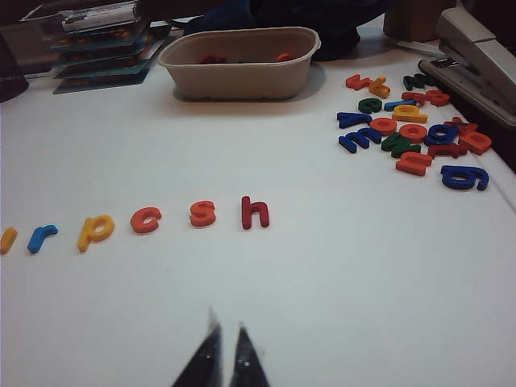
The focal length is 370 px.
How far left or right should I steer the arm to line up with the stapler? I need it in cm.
Right 21.1 cm.
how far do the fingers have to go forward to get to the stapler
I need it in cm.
30.9 cm.
